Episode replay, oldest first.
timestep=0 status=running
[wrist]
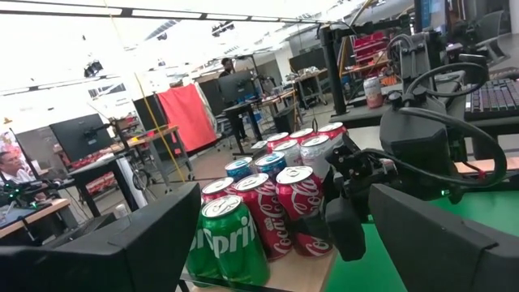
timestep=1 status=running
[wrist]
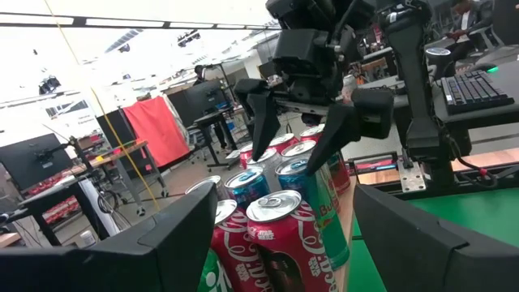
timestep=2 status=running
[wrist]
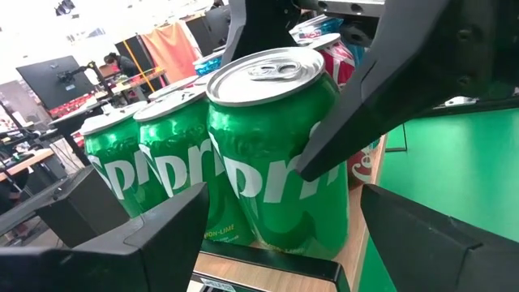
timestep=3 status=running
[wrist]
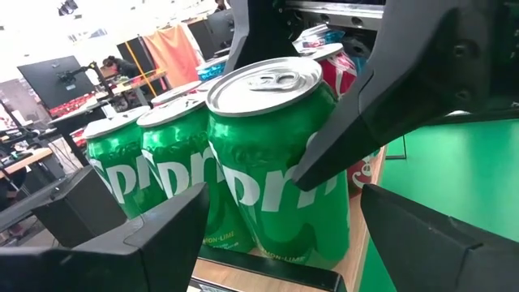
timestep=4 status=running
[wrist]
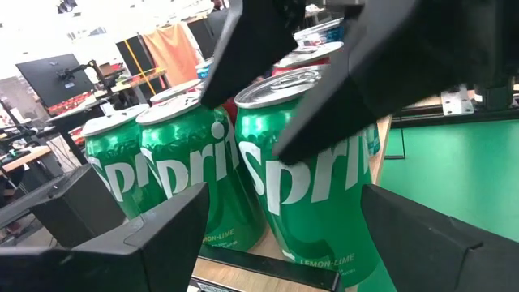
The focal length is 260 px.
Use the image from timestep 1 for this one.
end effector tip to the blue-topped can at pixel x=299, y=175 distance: 0.19 meters
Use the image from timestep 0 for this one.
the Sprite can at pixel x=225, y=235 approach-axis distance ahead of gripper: 0.17 meters
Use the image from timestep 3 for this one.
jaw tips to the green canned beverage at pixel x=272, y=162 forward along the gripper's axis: 0.01 meters
